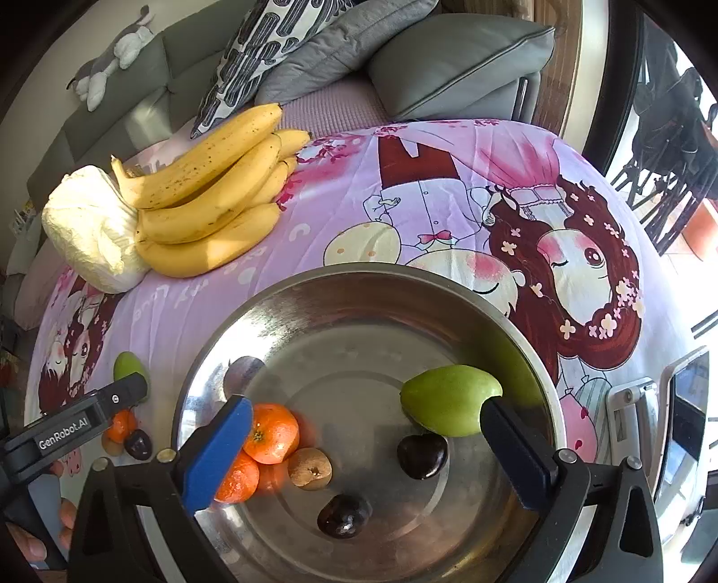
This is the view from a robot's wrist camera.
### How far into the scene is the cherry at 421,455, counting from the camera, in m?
Approx. 0.128 m.

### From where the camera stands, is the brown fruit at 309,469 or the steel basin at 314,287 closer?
The brown fruit.

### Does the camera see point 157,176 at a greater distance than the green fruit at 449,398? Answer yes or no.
Yes.

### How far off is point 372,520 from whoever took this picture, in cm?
Approx. 12.9 cm.

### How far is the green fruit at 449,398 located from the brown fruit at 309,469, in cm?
Approx. 8.2 cm.

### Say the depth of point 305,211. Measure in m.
Approx. 0.247 m.

